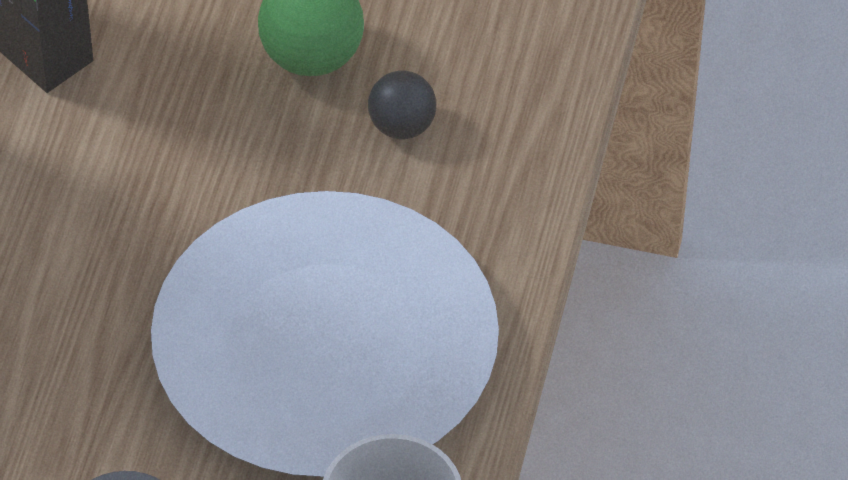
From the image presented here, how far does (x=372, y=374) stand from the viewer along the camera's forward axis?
227.7cm

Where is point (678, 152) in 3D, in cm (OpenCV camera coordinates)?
(19.8, -6.8, 297.9)

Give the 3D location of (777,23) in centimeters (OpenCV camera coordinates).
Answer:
(29.9, -18.3, 323.5)

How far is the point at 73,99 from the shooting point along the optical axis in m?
2.405

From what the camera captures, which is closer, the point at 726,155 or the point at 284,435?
the point at 284,435

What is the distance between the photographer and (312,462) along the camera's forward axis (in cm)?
222.6

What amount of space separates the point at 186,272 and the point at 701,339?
824 mm

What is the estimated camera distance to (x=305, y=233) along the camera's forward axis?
2.330 meters

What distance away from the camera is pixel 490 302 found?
7.515ft

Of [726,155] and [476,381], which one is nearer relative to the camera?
[476,381]

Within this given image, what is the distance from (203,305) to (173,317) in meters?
0.022

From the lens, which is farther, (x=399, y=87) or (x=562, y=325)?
(x=562, y=325)

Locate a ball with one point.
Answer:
[402,104]

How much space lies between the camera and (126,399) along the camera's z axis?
2271 millimetres

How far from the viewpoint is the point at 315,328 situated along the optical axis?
2.297 m

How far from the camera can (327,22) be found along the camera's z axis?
236.8 cm

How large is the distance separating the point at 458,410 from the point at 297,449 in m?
0.097

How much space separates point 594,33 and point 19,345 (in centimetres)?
42.7
